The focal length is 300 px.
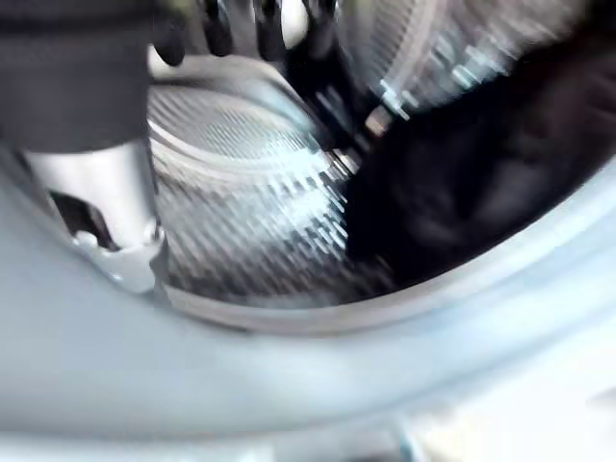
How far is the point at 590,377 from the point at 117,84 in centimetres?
21.9

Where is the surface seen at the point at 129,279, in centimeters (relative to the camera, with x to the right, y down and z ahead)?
(-3.7, 0.8, 7.0)

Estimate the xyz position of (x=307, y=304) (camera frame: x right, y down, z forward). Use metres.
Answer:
(0.005, 0.021, 0.104)

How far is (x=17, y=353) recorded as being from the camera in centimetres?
7.7

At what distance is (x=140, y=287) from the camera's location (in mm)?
73

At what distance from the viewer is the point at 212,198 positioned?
12.9 cm

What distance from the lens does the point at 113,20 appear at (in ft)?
0.119

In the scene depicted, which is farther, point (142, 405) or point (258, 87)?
point (258, 87)

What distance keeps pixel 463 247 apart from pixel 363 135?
6.2 cm

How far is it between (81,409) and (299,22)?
0.141 metres

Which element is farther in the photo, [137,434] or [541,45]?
[541,45]

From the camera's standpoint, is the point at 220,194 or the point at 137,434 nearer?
the point at 137,434

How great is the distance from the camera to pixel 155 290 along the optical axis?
8.4cm

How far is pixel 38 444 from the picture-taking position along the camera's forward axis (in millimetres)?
68

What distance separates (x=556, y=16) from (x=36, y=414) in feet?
0.717

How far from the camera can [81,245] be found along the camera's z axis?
0.062 m

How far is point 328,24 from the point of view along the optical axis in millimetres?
119

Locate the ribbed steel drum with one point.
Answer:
(249,211)
